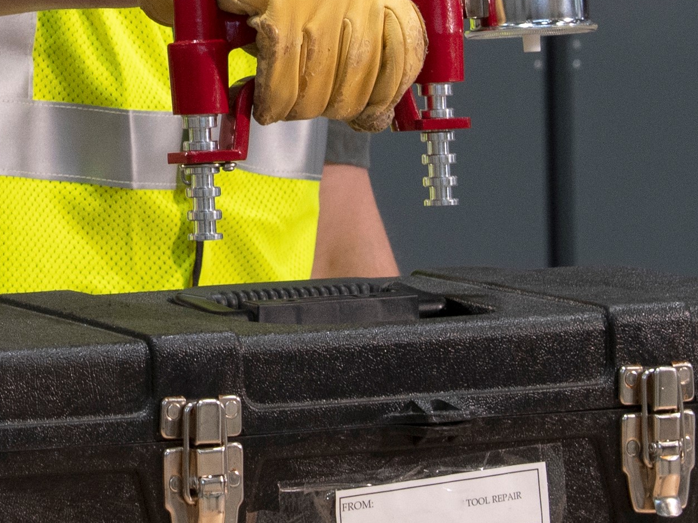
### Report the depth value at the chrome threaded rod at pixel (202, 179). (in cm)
107.7

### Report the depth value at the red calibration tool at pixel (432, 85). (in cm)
116.4

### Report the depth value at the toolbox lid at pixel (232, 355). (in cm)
103.7

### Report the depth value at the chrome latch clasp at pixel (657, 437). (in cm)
111.0

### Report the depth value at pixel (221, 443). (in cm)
103.3

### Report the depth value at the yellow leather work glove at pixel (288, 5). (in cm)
108.7

